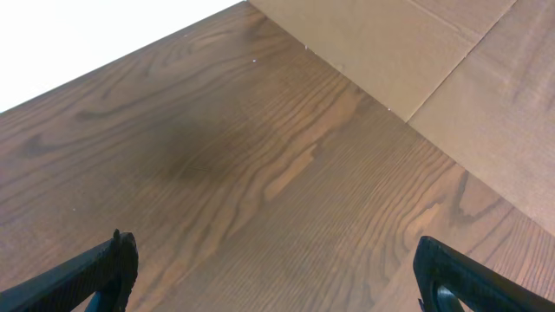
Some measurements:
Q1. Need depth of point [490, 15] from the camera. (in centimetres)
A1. Roughly 31.7 cm from the viewpoint.

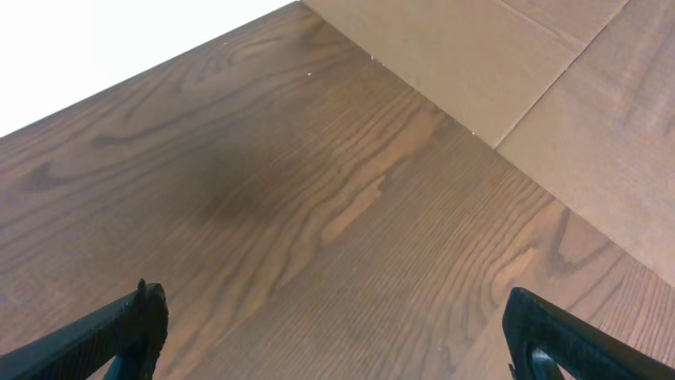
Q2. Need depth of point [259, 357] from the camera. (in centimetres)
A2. Roughly 32.1 cm from the viewpoint.

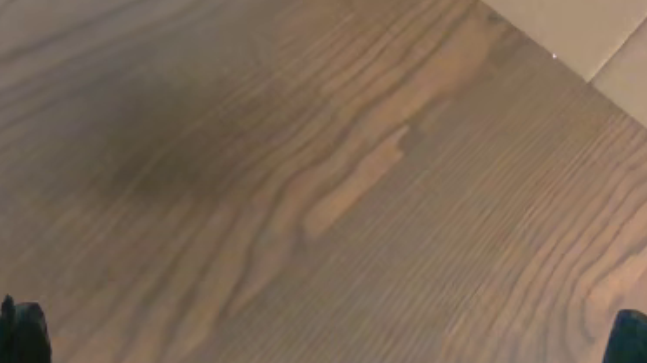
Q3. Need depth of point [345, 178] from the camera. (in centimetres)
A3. Roughly 41.1 cm from the viewpoint.

